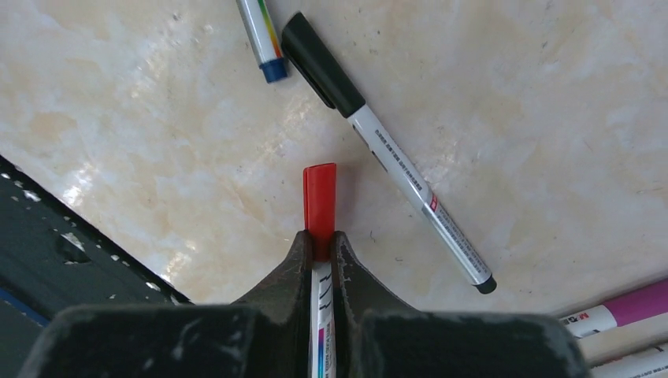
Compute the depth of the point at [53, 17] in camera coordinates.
14cm
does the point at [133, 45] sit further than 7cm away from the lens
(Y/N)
Y
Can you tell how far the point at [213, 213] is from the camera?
16cm
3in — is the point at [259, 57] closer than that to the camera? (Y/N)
N
